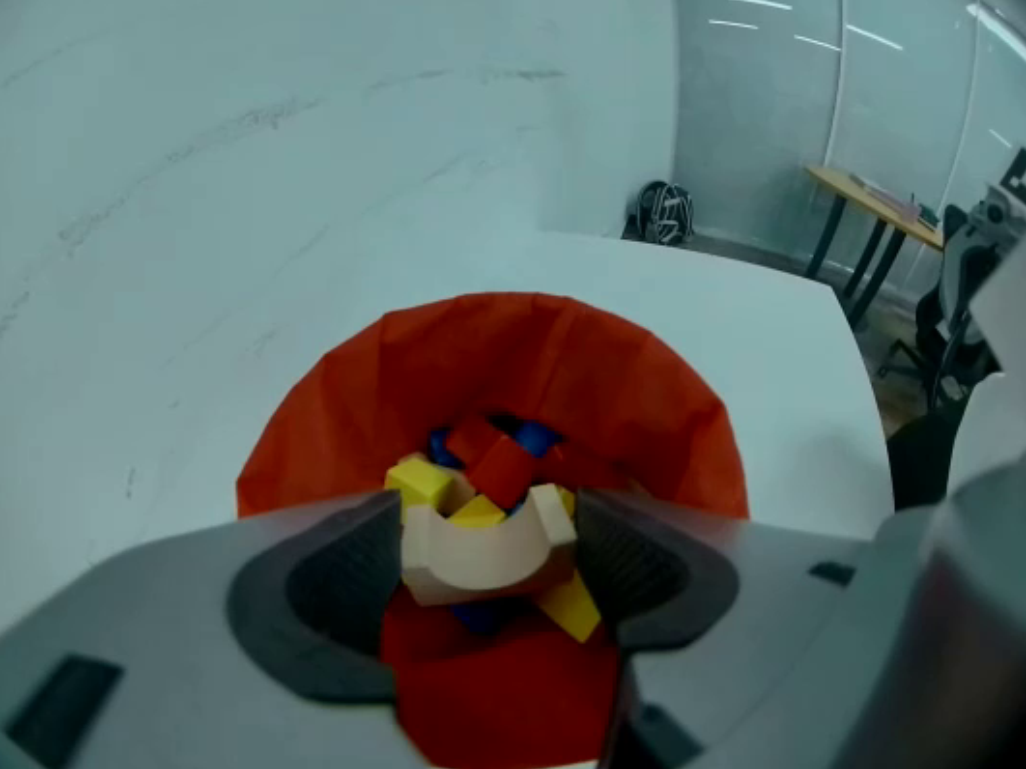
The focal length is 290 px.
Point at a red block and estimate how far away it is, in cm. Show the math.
Location: (505, 472)
Edges: (485, 495), (521, 449)
Size in the image = sqrt((521 - 485)^2 + (495 - 449)^2) = 58 px
Actual size ≈ 3.0 cm
Distance from the camera = focal length * actual size / size in the image = 290 * 3.0 / 58 = 15.0 cm
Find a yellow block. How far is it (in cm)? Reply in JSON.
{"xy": [478, 512], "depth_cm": 14.9}
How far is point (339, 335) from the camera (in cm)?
25.5
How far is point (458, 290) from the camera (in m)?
0.406
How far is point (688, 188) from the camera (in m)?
1.691
